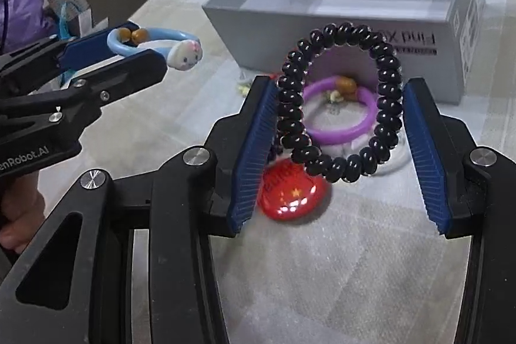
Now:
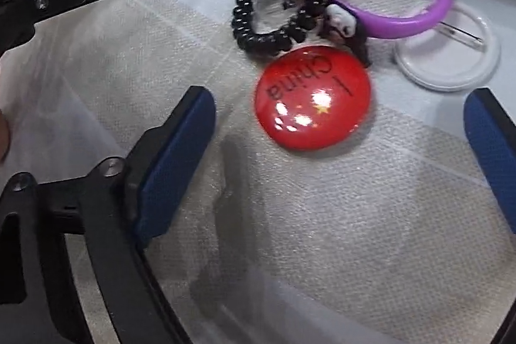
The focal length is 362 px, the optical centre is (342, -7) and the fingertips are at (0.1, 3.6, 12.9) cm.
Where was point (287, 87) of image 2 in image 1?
[274, 184]
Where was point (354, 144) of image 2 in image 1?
[319, 214]
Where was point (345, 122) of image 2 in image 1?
[312, 202]
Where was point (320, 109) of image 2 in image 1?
[296, 195]
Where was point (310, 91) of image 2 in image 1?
[289, 185]
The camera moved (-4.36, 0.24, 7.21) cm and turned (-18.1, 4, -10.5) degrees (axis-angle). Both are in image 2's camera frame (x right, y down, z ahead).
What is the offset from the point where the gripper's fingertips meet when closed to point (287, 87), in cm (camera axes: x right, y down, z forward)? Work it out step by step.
In image 1: (274, 184)
Lens distortion: too large to triangulate
Estimated depth ~ 12.5 cm
Right of the camera ~ -2.0 cm
Down from the camera ~ 3.4 cm
From the fingertips = (right, down, depth) - fingertips = (-2.0, 3.4, 12.5) - (0.1, 3.6, 12.9) = (-2.1, -0.2, -0.4) cm
Would closing now pinch that exact spot? maybe
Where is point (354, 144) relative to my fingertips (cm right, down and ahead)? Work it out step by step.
In image 1: (319, 214)
Lens distortion: too large to triangulate
Estimated depth ~ 11.6 cm
Right of the camera ~ 0.4 cm
Down from the camera ~ 5.1 cm
From the fingertips = (right, down, depth) - fingertips = (0.4, 5.1, 11.6) - (0.1, 3.6, 12.9) = (0.3, 1.5, -1.3) cm
Would closing now pinch that exact spot? maybe
